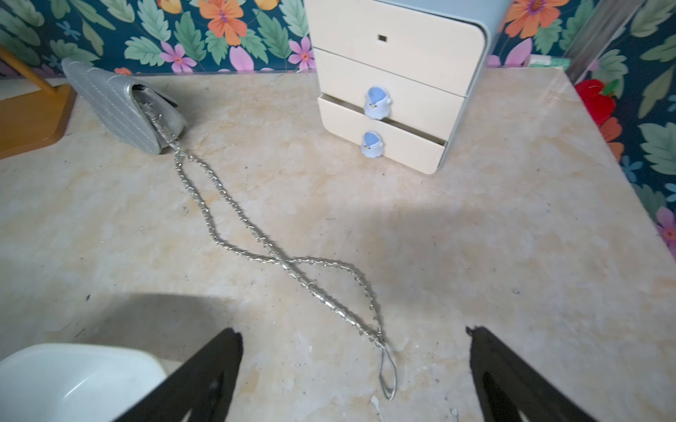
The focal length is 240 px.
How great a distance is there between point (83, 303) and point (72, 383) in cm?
7.3

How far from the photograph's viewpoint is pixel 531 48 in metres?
0.383

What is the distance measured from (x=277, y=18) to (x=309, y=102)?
138 millimetres

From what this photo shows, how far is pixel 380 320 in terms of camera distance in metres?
0.235

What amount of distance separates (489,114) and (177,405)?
43.2 cm

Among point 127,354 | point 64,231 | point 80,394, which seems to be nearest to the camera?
point 127,354

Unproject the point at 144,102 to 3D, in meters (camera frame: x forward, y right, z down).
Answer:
(0.304, -0.260, -0.125)

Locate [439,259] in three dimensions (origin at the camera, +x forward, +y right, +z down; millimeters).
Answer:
(260, 103, 54)

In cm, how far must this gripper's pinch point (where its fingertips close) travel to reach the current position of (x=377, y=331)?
15.1

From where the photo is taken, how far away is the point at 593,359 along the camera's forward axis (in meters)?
0.211

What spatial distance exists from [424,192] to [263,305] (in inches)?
8.79

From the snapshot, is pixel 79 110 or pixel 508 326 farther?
pixel 79 110

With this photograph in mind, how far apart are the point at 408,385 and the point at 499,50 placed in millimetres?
470

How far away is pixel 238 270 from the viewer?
10.48 inches

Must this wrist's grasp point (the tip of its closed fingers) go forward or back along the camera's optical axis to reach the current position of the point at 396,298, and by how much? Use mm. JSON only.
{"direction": "forward", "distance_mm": 148}

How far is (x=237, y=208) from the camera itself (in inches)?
11.88

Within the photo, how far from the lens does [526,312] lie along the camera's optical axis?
23.1 centimetres

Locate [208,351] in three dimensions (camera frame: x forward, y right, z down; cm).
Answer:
(7.7, -4.5, 4.4)

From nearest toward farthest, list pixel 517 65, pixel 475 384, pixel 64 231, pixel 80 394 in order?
pixel 475 384 < pixel 80 394 < pixel 64 231 < pixel 517 65

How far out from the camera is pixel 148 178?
33.4 centimetres

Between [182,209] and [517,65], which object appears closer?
[182,209]

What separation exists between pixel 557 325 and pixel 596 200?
16.0 cm

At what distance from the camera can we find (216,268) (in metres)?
0.268

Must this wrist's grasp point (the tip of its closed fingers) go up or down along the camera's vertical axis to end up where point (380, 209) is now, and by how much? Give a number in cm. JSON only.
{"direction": "up", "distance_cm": 4.8}

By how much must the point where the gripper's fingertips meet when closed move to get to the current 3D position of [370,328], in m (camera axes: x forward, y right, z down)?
(0.137, 0.024, 0.061)

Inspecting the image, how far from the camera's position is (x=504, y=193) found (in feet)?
0.962

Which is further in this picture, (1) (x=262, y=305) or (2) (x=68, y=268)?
(2) (x=68, y=268)
